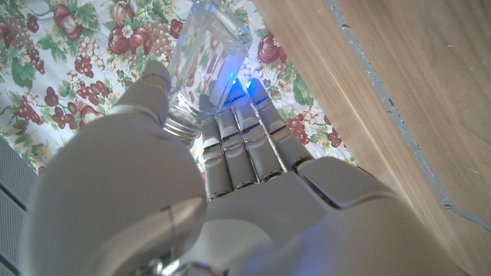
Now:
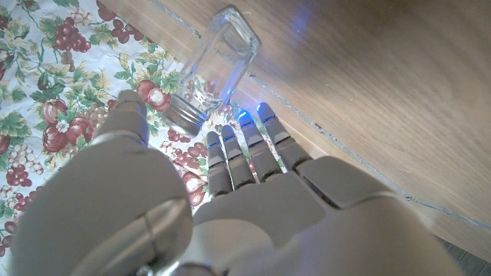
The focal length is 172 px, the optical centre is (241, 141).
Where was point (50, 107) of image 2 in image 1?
[120, 9]
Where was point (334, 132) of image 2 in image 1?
[409, 112]
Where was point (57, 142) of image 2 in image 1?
[120, 46]
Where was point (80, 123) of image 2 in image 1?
[142, 33]
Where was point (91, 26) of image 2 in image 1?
out of view
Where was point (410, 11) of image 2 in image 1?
out of view
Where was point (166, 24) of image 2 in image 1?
out of view
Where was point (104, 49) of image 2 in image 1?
out of view
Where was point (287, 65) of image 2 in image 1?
[410, 13]
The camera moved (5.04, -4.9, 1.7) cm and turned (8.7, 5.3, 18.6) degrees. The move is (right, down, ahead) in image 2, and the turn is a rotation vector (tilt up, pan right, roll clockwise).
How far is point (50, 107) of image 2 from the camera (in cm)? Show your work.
Same point in image 1: (120, 9)
Lens distortion: small, but non-square pixels can throw off triangulation
Depth by eye ≈ 44.8 cm
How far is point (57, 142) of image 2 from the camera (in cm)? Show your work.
Same point in image 1: (120, 46)
Lens distortion: small, but non-square pixels can throw off triangulation
Depth by eye ≈ 45.1 cm
